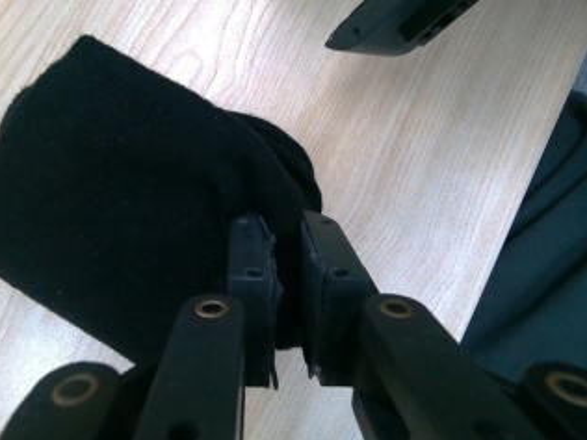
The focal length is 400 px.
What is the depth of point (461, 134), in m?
0.150
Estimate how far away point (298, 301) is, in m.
0.094
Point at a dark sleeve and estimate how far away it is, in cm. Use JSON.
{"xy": [571, 260], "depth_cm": 20.7}
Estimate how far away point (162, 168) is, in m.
0.098
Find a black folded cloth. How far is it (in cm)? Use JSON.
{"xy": [106, 186], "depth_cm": 9.7}
